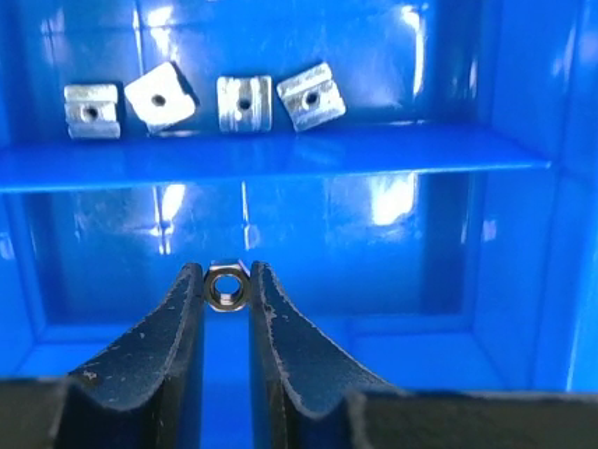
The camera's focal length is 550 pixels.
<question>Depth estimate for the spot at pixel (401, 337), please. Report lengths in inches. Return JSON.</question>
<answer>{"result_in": 9.0}</answer>
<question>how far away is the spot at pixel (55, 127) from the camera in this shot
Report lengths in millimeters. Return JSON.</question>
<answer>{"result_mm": 202}</answer>
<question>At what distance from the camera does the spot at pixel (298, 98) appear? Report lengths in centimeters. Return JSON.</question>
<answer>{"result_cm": 20.1}</answer>
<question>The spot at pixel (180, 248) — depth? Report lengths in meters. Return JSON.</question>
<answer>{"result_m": 0.225}</answer>
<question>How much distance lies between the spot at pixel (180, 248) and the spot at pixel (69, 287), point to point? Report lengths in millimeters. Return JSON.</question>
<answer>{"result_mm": 53}</answer>
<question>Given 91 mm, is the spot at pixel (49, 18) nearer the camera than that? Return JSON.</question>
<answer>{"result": false}</answer>
